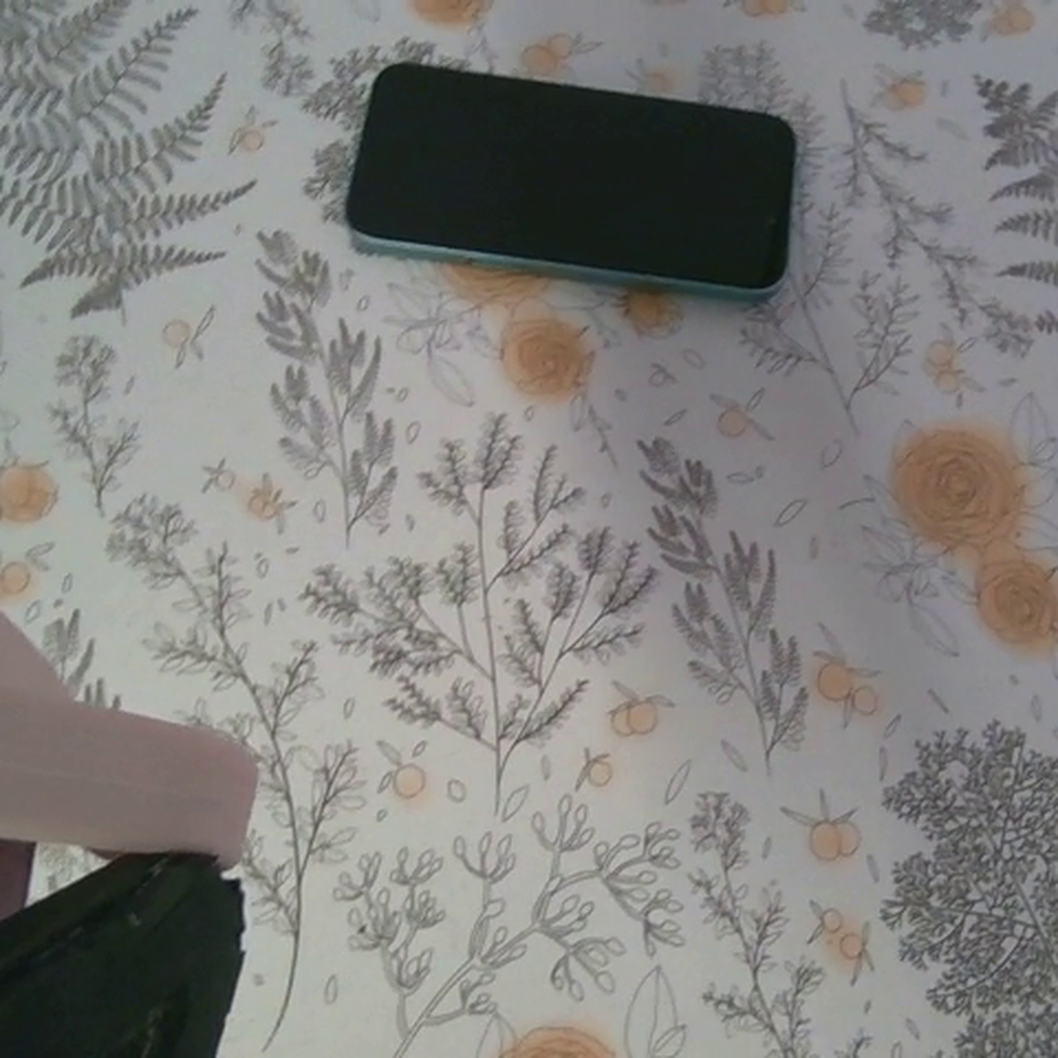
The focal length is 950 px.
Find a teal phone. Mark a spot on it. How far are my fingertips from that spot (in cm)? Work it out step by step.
Where the fingertips would meet: pixel (688, 874), depth: about 9.5 cm
Teal phone: pixel (591, 186), depth: about 31.6 cm
Forward = object depth - fingertip depth = 31.6 - 9.5 = 22.1 cm
Right of the fingertips: about -2.8 cm
Down from the fingertips: about -15.1 cm
Distance = sqrt(forward^2 + right^2 + down^2) = sqrt(22.1^2 + (-2.8)^2 + (-15.1)^2) = 26.9 cm
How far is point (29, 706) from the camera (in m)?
0.079
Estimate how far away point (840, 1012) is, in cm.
27.0
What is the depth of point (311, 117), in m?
0.321
